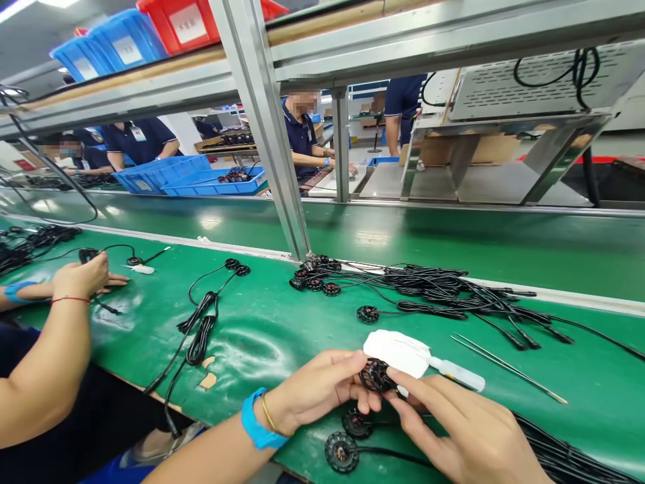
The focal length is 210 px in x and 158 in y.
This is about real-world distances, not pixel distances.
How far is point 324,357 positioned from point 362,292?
21.4cm

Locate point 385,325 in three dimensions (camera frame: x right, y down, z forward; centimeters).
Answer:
(11.5, 20.3, 39.7)

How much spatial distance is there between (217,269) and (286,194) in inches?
13.85

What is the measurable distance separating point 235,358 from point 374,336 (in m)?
0.241

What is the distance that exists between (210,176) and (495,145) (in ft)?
5.328

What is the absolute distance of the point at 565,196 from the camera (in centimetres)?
76.2

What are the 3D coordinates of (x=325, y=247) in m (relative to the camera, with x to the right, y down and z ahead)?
(0.008, 0.022, 0.648)

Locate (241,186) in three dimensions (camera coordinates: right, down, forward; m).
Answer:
(-0.412, -0.376, 1.042)

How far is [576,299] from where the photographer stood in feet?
1.395

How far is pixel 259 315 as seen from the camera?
42.7 cm

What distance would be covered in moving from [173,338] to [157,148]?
5.796ft

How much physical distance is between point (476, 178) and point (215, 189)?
4.116ft

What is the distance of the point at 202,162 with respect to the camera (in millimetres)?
1354

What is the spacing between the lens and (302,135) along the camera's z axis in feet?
4.087

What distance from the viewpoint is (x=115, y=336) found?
0.408 metres

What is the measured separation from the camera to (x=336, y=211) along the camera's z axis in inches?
32.33

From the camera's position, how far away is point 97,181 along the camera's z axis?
5.218ft

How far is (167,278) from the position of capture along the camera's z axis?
550mm
